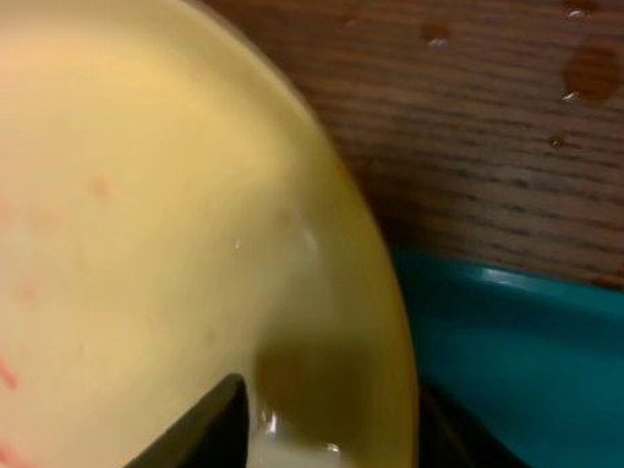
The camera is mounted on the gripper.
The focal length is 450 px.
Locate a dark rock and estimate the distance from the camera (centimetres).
not visible
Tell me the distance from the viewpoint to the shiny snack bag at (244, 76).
not in frame
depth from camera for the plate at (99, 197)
10.7 centimeters
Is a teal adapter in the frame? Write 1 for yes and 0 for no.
0
